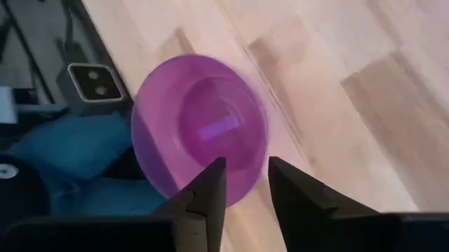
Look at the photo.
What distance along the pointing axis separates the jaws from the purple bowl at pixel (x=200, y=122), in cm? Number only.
10.7
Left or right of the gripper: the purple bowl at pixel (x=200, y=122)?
left
